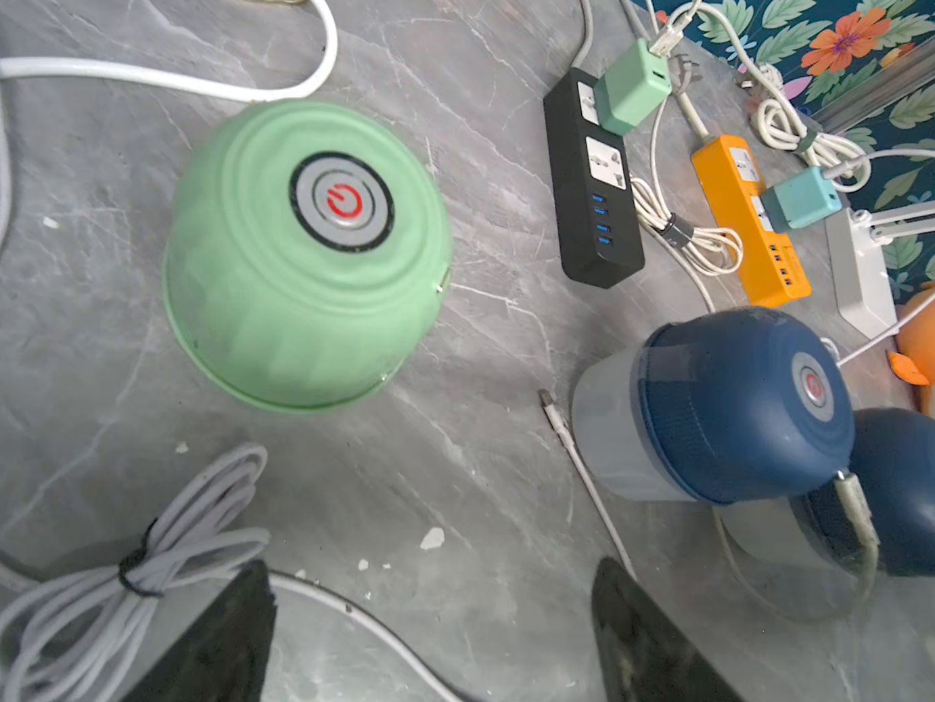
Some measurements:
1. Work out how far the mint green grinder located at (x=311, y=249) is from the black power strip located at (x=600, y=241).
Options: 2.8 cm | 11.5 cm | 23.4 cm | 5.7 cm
23.4 cm
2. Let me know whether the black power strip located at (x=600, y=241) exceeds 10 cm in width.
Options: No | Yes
No
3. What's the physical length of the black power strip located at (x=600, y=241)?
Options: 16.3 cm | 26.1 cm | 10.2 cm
16.3 cm
